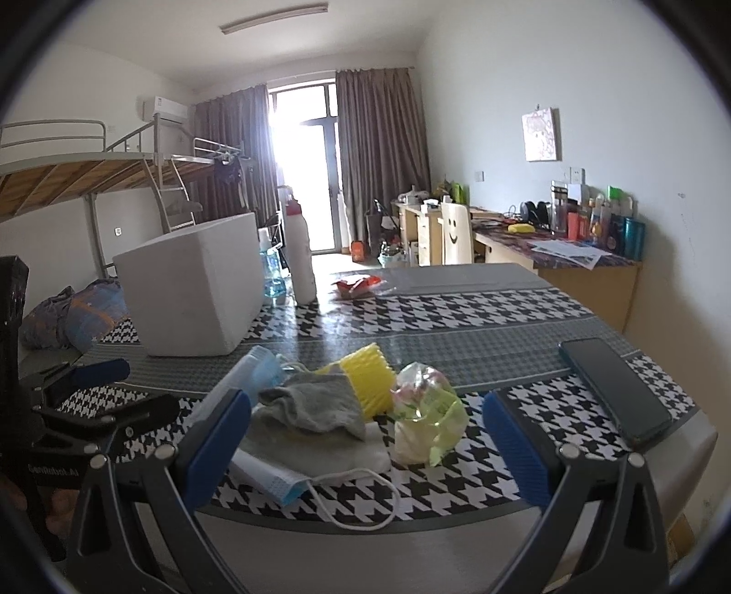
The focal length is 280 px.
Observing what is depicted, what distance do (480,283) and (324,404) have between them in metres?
0.412

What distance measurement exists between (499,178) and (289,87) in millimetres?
3284

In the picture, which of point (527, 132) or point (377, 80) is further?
point (377, 80)

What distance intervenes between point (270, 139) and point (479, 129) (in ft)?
9.078

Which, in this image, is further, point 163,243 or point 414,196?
point 414,196

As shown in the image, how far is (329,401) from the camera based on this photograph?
0.192 meters

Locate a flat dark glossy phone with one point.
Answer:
(612,389)

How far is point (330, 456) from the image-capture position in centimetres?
17.9

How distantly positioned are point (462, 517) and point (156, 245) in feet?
1.313

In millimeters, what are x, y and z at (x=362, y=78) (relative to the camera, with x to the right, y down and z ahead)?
(-43, -3204, 2862)

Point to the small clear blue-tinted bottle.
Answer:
[273,270]

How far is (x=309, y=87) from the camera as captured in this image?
9.940 feet

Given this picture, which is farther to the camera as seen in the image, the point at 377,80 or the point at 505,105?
the point at 377,80

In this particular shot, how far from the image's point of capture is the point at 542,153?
1121 millimetres

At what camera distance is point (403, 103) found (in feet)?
9.991

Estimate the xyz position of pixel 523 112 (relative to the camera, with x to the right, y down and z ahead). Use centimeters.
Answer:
(94.6, -119.1, 115.4)

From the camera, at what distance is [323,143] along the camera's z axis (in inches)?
134.12

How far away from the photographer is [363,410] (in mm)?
213

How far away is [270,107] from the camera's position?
118.60 inches
